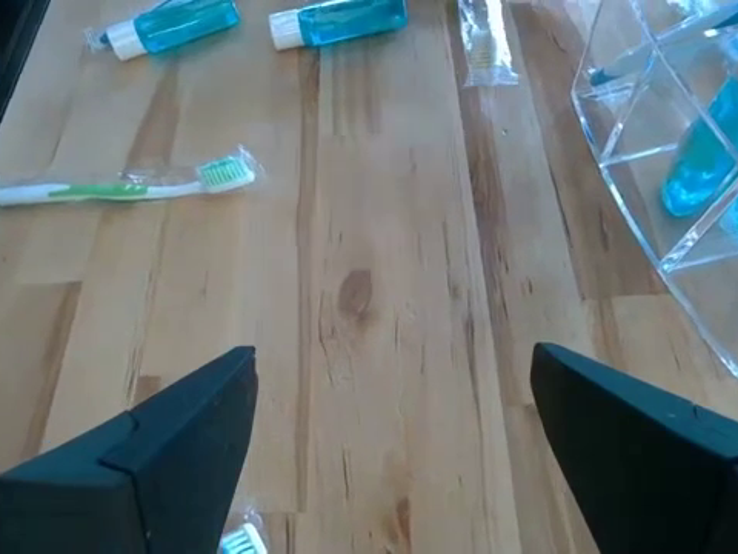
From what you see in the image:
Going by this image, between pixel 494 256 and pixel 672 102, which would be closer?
pixel 494 256

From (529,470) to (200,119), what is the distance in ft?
0.92

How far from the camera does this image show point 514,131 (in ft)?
0.96

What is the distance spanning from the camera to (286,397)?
235 mm

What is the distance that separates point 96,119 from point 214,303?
0.573ft

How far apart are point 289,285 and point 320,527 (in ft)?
0.38

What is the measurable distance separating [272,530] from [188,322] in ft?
0.36

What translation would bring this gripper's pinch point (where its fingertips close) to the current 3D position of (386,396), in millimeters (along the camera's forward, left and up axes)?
(122, 0, -37)

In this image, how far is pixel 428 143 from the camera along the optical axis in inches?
11.63

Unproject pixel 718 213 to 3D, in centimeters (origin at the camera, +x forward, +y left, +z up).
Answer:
(21.5, -15.0, 2.7)

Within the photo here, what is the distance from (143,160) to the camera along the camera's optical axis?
31.1cm

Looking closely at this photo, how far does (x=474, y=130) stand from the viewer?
0.30m

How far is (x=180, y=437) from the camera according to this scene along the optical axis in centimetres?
6.7

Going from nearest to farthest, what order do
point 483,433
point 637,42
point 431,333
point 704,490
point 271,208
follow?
point 704,490 < point 483,433 < point 431,333 < point 271,208 < point 637,42

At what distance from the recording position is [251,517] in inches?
8.38

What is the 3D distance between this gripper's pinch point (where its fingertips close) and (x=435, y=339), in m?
0.14

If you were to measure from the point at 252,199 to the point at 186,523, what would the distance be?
23.7 centimetres

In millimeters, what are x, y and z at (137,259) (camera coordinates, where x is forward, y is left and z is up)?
(278, 132, 10)

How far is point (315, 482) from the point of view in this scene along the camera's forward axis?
217mm

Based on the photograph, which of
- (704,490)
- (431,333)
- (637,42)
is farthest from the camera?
(637,42)

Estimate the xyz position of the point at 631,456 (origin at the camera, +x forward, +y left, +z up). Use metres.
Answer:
(0.075, -0.039, -0.027)

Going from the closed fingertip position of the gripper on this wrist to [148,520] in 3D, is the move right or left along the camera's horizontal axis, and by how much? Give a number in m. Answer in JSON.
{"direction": "left", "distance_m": 0.035}

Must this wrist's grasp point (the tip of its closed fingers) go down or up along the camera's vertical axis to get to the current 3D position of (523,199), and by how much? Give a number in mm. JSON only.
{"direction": "up", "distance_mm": 61}

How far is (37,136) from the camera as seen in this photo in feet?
1.08

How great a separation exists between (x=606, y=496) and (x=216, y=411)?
0.213 ft

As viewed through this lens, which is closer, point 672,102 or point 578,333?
point 578,333
